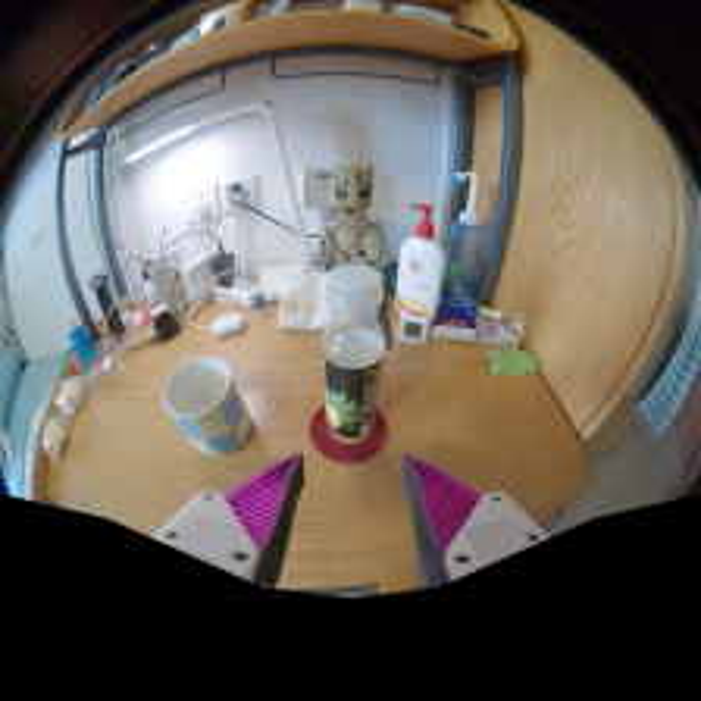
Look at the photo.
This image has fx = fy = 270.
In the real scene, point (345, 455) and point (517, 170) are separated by 51 centimeters, point to point.
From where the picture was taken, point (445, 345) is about 42 centimeters away.
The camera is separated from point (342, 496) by 25 centimeters.
